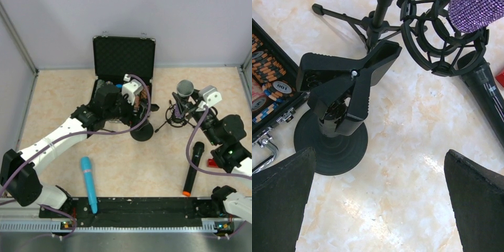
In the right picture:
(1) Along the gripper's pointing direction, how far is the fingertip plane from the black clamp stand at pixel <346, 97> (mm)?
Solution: 25 mm.
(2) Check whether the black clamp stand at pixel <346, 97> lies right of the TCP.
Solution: No.
